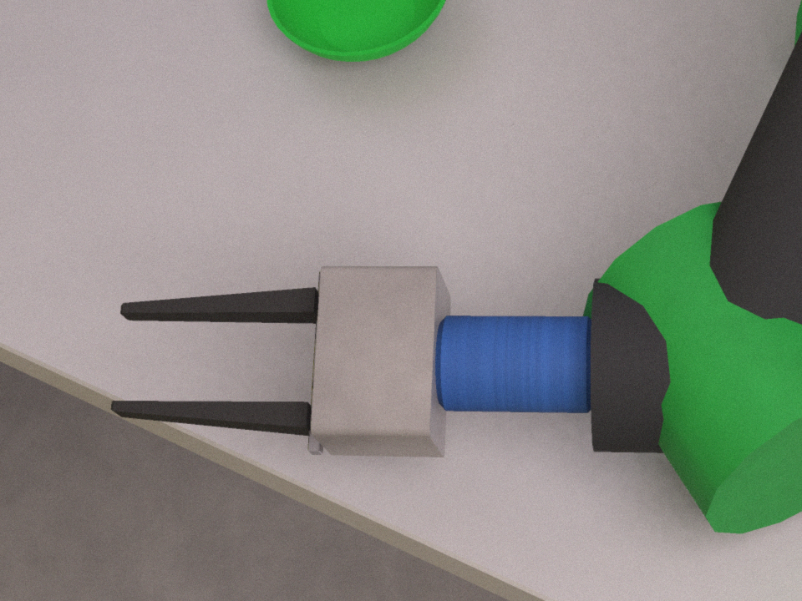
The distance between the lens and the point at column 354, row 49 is 41 inches.
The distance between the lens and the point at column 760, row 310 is 29 inches.
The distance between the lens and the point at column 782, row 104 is 29 inches.
